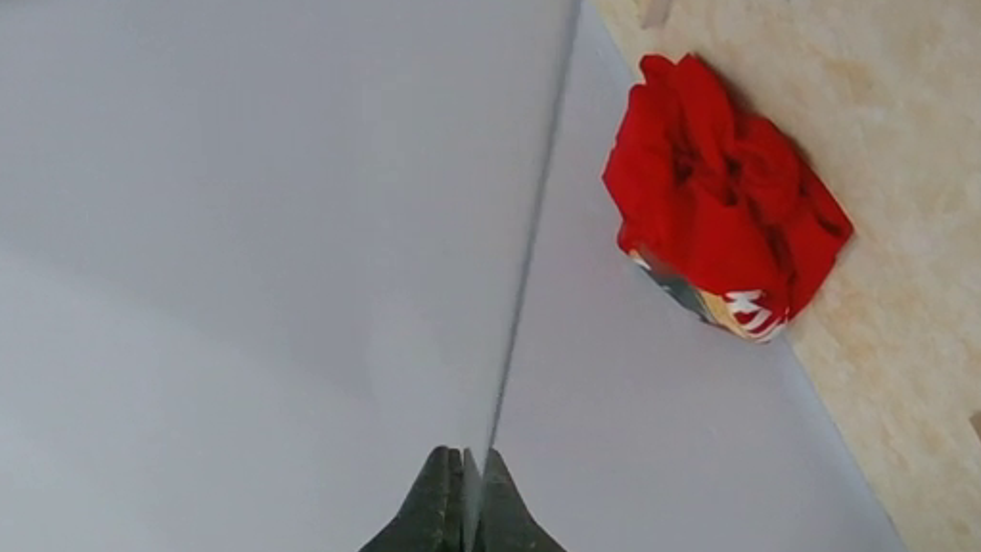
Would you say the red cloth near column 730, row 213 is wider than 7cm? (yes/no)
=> yes
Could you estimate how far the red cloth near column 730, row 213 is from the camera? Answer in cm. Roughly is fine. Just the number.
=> 61
